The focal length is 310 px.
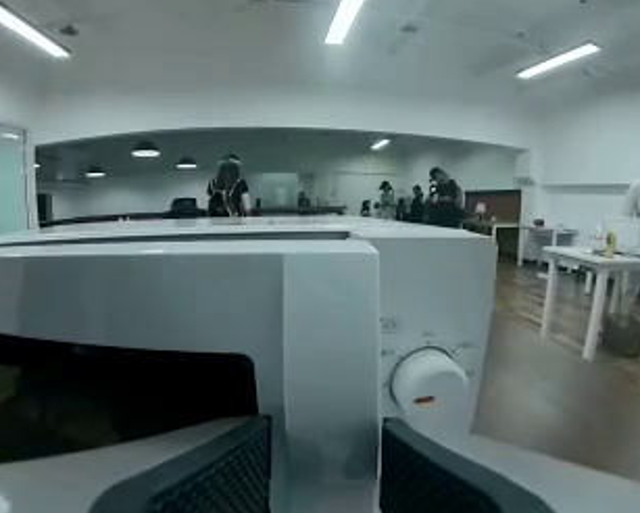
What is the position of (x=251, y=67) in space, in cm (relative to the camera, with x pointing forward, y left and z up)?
(401.9, 96.6, 263.3)

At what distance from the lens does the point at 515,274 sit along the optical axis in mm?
4253

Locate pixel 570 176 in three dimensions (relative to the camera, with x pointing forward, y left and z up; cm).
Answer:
(406.9, -388.6, 129.9)

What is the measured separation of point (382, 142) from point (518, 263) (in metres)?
3.23

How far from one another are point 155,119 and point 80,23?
5.776 ft

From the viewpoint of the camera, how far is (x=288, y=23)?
3726 mm

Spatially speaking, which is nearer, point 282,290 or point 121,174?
point 282,290

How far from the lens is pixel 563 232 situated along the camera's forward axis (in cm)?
412.3

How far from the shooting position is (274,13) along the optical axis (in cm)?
351.9

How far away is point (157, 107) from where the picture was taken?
3.98m

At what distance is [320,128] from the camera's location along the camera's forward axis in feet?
14.36

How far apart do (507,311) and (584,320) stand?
794mm

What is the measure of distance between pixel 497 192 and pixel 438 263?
239.65 inches

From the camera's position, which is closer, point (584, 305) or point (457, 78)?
point (584, 305)

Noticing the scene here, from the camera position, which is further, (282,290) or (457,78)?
(457,78)

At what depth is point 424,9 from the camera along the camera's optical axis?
10.452 feet

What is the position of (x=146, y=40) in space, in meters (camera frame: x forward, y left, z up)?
(3.666, 2.431, 3.040)

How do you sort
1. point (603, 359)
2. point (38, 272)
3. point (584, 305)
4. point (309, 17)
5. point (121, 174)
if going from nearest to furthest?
point (38, 272) < point (603, 359) < point (584, 305) < point (309, 17) < point (121, 174)

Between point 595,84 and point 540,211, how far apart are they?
2.22 meters

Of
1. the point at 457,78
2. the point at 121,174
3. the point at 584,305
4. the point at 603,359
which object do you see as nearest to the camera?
the point at 603,359

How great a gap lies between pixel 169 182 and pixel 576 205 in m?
6.88

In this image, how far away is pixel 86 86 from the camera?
3724 millimetres

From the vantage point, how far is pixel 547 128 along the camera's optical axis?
436.7cm
